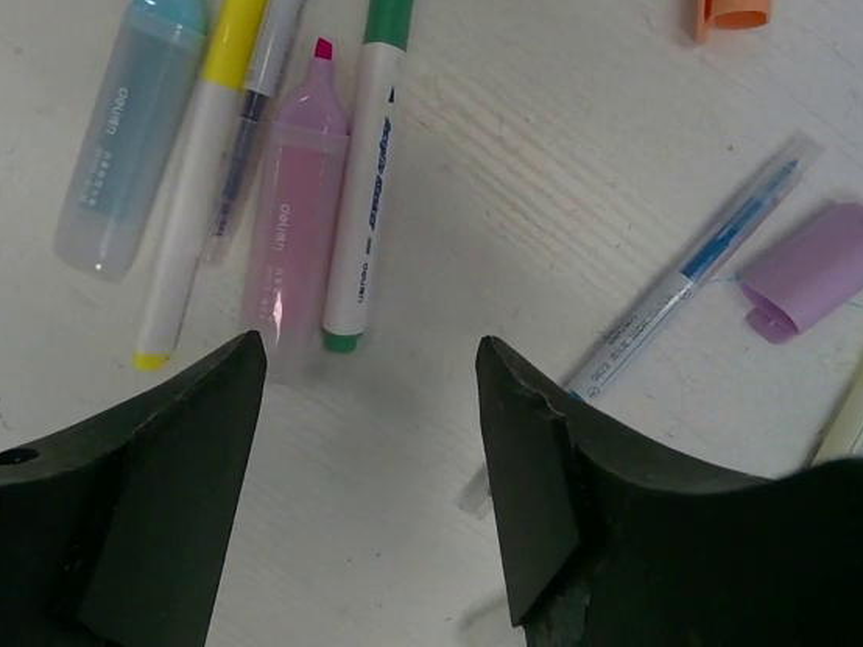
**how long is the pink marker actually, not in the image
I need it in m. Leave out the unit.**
0.102

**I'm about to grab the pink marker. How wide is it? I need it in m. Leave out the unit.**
0.023

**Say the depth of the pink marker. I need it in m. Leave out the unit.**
0.177

